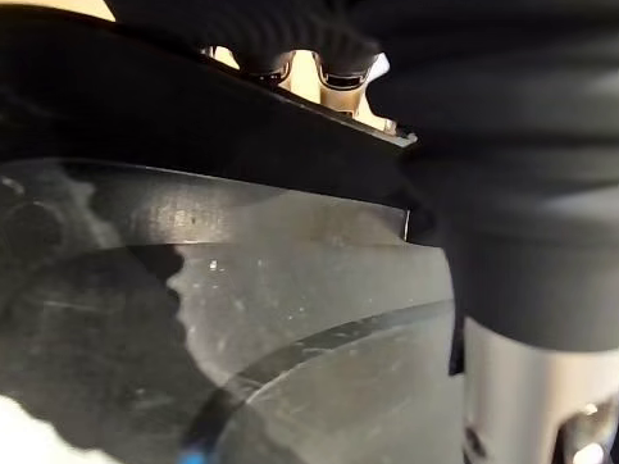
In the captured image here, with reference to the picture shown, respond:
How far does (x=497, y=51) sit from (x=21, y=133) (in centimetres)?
12.6

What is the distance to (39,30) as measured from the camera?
0.094 meters

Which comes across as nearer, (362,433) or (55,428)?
(55,428)

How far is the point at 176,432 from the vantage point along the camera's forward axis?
0.119 meters

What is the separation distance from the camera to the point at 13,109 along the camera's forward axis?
0.110 m

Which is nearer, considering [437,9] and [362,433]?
[437,9]

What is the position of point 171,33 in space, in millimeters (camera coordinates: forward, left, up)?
(91, 31, 44)

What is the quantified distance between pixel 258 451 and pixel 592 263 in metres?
0.116

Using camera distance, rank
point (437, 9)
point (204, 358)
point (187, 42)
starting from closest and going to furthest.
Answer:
point (437, 9) → point (187, 42) → point (204, 358)

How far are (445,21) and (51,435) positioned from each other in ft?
0.426

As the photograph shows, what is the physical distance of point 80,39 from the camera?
9.6 cm

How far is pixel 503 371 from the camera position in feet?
0.210

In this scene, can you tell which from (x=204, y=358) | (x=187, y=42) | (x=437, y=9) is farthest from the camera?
(x=204, y=358)

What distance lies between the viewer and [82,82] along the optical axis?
10.7 cm

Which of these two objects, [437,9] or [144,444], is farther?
[144,444]

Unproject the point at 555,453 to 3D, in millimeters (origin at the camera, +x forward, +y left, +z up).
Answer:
(67, -41, -37)

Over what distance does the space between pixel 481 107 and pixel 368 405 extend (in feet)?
0.427

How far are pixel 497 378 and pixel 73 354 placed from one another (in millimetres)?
110

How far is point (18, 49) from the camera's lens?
96 millimetres

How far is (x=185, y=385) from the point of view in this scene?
125 millimetres

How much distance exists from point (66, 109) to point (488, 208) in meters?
0.114

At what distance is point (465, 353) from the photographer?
0.071 m

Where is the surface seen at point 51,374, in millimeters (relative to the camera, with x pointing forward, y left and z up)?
(109, 72, -40)
